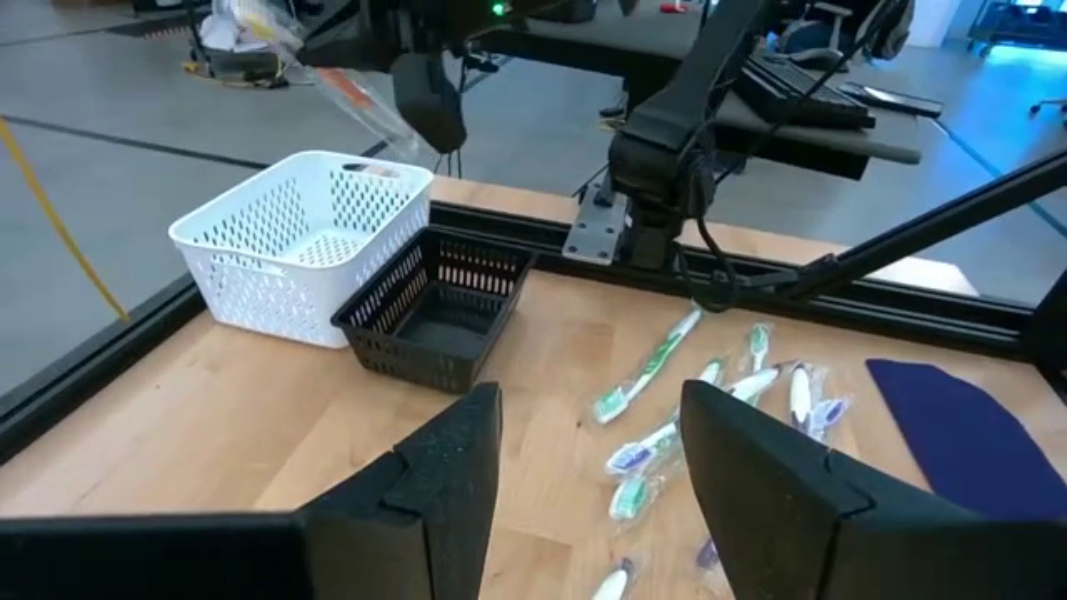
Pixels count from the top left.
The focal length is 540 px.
Question: What is the depth value of the white basket at (287,242) in centimetres?
Answer: 52.8 centimeters.

Question: Could a parallel gripper set to 8 centimeters close around the white basket at (287,242)? (yes/no)
Answer: No.

Question: Of the toothbrush at (612,402) and the black basket at (424,317), which sits deeper in the scene?
Answer: The black basket.

